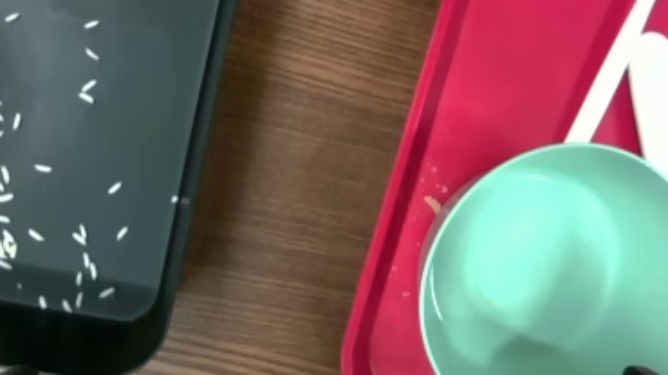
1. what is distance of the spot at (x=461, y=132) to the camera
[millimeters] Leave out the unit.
264
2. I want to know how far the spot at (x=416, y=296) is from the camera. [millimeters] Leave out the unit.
267
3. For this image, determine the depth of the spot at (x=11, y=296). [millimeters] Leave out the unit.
243
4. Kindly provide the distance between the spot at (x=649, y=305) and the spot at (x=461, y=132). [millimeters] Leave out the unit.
111
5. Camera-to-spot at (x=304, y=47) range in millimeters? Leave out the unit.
255
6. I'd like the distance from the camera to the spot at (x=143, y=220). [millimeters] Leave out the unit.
248
